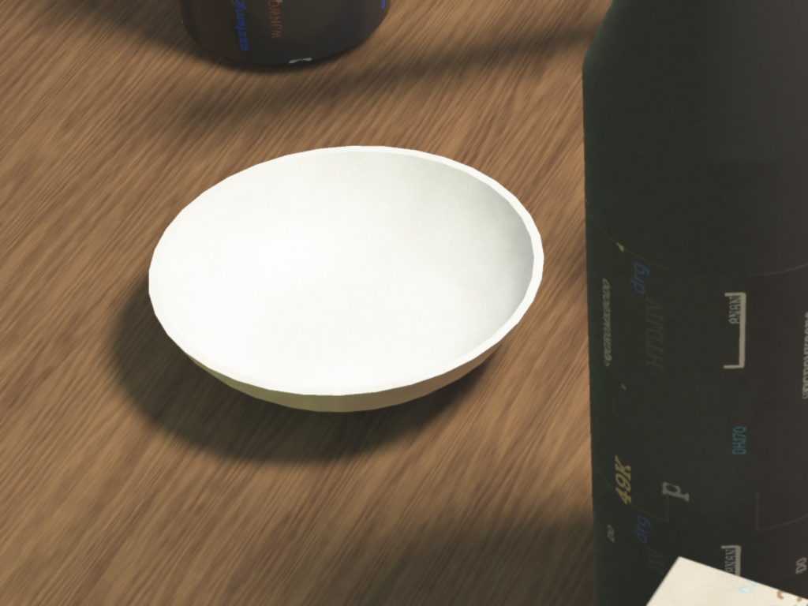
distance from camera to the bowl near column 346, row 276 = 968 millimetres
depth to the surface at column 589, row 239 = 757 millimetres
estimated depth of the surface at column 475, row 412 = 918 millimetres
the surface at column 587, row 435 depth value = 907 millimetres
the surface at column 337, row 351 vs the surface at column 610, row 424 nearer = the surface at column 610, row 424
